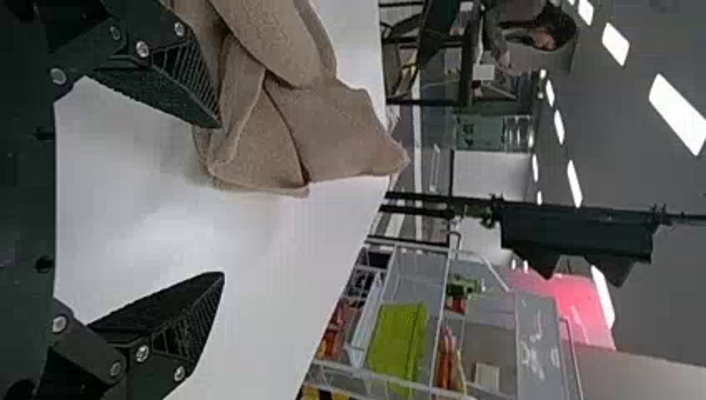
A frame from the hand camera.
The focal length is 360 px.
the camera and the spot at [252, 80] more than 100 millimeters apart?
yes
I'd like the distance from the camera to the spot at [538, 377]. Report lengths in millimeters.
1522 millimeters.
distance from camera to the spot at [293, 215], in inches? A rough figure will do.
The depth is 18 inches.
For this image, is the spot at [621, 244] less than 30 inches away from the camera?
no
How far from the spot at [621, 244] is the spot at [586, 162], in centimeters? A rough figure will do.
Estimated: 468 centimeters.
